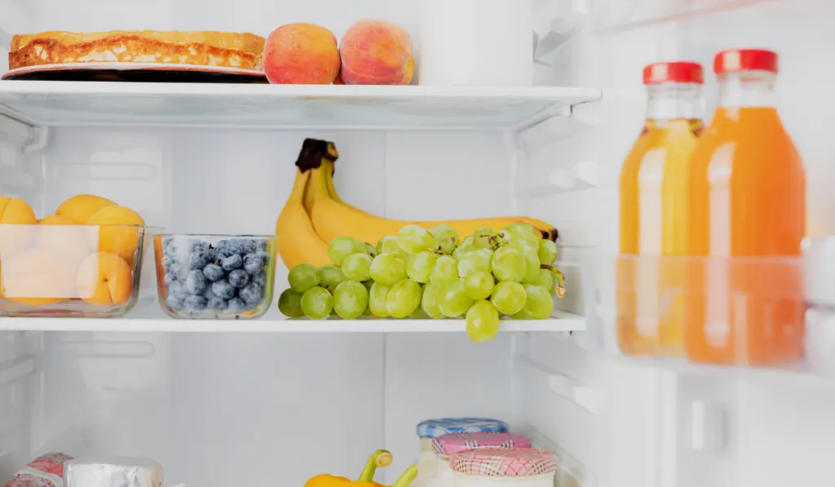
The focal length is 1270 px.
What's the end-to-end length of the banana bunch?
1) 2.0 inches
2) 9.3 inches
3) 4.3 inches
2) 9.3 inches
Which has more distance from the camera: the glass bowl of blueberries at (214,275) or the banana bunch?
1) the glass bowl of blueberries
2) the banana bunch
2) the banana bunch
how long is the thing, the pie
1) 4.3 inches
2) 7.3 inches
2) 7.3 inches
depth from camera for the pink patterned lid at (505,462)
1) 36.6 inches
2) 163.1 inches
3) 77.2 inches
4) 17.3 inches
1) 36.6 inches
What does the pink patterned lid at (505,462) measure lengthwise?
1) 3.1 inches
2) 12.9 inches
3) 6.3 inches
1) 3.1 inches
